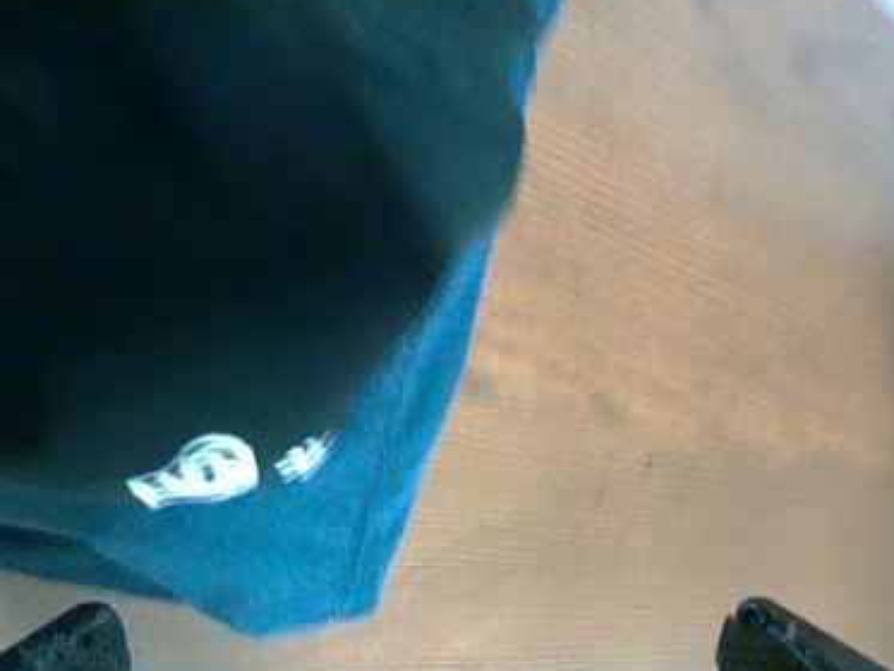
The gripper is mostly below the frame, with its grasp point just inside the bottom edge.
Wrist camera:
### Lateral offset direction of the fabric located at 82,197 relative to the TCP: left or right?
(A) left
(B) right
(A) left

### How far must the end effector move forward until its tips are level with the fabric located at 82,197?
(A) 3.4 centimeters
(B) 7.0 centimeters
(B) 7.0 centimeters

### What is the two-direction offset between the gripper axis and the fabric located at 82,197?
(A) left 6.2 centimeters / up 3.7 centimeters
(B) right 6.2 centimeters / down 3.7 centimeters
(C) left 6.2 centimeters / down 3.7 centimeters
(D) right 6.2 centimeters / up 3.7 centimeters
(A) left 6.2 centimeters / up 3.7 centimeters

